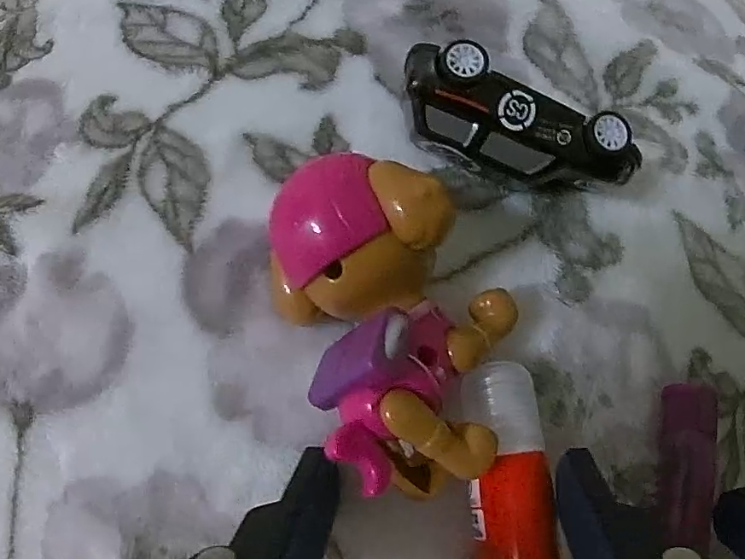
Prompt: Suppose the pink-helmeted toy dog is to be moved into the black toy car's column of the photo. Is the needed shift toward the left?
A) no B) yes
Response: A

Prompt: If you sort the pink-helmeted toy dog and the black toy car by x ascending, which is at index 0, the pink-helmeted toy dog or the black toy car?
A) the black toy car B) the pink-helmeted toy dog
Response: B

